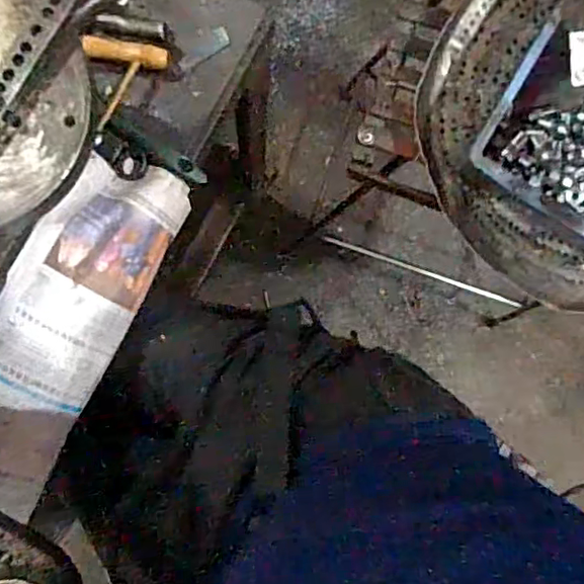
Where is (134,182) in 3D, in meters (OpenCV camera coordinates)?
(-0.144, -0.097, 0.543)

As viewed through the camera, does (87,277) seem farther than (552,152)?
No

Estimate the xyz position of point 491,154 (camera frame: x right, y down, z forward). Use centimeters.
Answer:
(18.1, -12.3, 56.9)

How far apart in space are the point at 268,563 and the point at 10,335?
0.979ft

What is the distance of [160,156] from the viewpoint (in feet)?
1.815

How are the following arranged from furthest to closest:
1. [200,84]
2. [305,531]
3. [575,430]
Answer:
[575,430] → [200,84] → [305,531]

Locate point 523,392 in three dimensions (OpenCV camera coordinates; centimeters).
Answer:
(50.1, 22.3, 131.1)

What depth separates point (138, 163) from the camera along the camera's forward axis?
55.0cm

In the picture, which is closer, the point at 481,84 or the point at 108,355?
the point at 108,355

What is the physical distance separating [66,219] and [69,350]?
4.56 inches

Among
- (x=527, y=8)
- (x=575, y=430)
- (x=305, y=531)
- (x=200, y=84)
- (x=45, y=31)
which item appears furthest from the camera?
(x=575, y=430)

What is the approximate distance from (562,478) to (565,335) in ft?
1.018

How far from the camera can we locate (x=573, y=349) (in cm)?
128.9

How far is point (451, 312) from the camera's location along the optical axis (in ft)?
4.291

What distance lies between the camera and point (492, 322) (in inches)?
51.32

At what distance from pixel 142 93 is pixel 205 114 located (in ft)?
0.197

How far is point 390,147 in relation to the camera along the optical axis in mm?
666

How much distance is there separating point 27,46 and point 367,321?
983mm

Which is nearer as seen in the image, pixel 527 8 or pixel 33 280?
pixel 33 280

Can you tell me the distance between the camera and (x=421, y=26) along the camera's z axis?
2.148 ft

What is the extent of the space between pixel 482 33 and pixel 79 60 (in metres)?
0.411

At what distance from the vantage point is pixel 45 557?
0.389 m

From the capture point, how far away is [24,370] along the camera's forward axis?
50.8cm
